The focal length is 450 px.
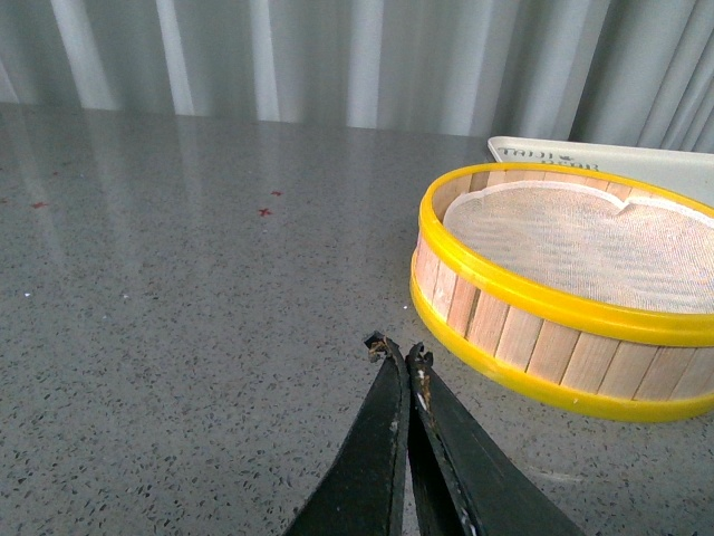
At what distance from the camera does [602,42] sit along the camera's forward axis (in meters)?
0.636

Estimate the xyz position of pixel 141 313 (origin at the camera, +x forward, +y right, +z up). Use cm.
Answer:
(28.8, -14.0, -2.5)

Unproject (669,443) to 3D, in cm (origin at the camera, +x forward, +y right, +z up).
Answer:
(22.3, 15.8, -8.5)

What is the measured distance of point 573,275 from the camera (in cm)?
30.1

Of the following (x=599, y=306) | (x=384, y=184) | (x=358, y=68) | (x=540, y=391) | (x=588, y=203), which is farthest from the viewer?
(x=358, y=68)

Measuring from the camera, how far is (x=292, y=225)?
408mm

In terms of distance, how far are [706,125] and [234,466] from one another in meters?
0.831

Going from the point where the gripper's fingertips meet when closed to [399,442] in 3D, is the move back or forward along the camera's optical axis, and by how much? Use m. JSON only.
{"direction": "back", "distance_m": 0.031}

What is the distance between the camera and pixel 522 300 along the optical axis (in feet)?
0.726

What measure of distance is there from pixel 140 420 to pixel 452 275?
0.179 m

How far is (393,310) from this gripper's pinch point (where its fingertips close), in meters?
0.203

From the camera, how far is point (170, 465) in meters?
0.197

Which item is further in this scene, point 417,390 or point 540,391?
point 540,391

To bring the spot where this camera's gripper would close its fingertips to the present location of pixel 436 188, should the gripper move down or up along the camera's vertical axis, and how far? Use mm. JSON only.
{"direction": "up", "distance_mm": 84}

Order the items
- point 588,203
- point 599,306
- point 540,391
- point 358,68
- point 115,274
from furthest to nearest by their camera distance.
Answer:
point 358,68
point 588,203
point 115,274
point 540,391
point 599,306

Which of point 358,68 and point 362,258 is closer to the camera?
point 362,258

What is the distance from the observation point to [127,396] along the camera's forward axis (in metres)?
0.228

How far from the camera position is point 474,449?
2.72 inches

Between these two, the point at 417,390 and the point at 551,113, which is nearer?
the point at 417,390

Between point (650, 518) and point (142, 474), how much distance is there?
0.220m

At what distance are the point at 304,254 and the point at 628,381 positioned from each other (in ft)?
0.788

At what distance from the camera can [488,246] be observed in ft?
1.084

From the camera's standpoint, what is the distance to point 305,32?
65.8 cm

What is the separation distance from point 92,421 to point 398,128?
24.86 inches

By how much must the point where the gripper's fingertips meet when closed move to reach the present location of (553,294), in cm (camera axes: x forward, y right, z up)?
(11.2, 8.6, 1.2)

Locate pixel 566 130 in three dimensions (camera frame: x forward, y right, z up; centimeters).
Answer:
(69.5, 33.0, 22.7)

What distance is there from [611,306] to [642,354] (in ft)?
0.098
